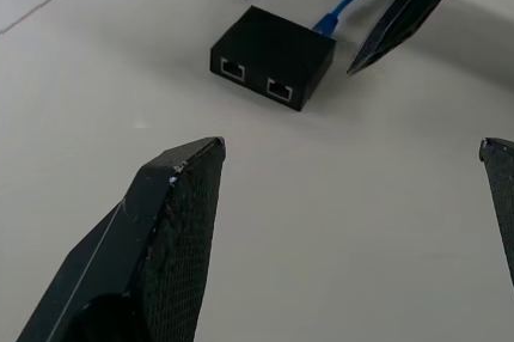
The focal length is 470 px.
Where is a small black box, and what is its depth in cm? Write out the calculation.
Pixel: (267, 53)
Edge pixels: (224, 34), (320, 77)
Size in the image = √((320 - 224)² + (77 - 34)²) = 105 px
Actual size ≈ 5.8 cm
Distance from the camera = focal length · actual size / size in the image = 470 · 5.8 / 105 = 26.0 cm
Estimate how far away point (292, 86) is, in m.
0.246
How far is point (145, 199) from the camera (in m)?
0.069
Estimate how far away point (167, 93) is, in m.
0.251
